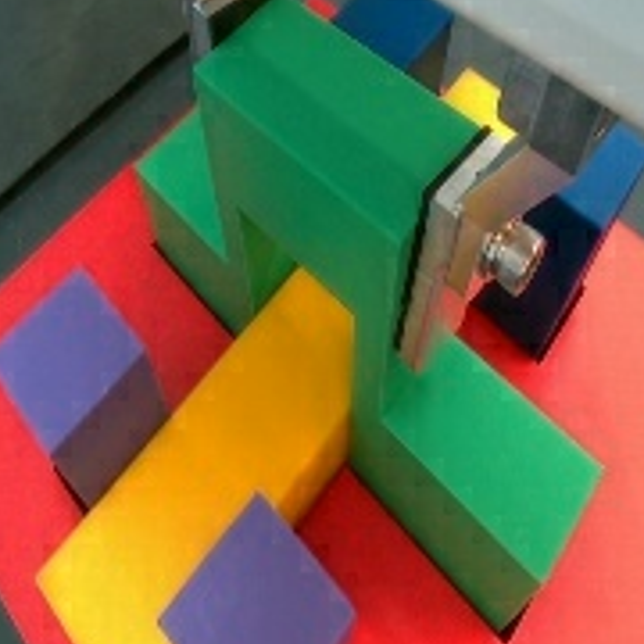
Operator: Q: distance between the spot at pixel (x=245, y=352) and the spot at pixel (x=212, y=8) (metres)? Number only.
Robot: 0.072
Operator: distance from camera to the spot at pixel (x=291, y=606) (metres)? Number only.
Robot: 0.113
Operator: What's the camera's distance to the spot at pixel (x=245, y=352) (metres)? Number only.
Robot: 0.169
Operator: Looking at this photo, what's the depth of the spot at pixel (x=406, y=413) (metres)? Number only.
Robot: 0.157
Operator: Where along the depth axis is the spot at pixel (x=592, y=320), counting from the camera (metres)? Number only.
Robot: 0.209
